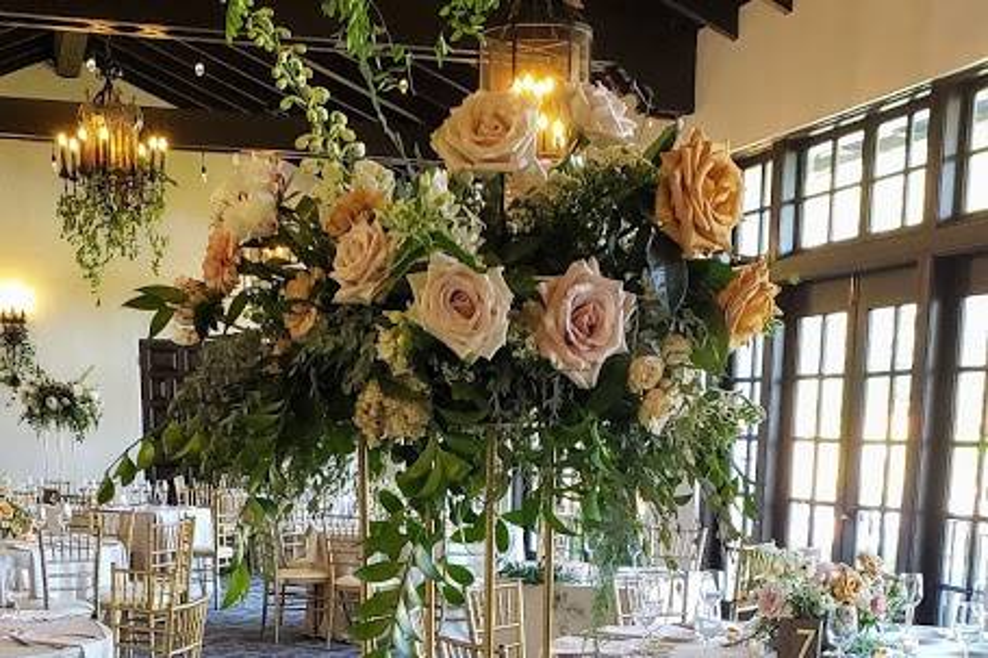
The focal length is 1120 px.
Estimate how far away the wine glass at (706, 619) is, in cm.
457.4
